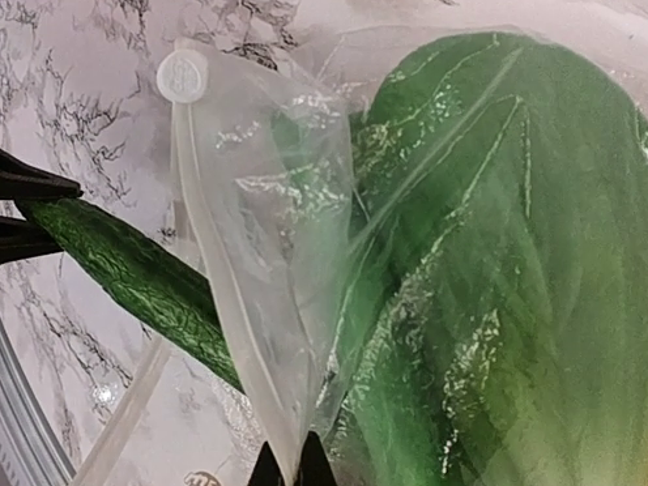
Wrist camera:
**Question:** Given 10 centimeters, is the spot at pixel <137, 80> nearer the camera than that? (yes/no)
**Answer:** No.

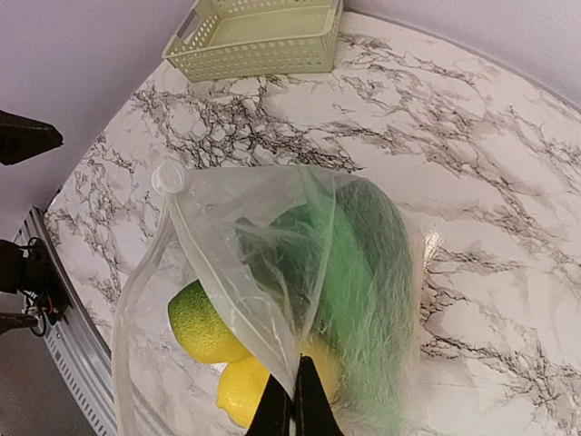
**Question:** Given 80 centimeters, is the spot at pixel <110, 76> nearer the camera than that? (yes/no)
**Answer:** Yes.

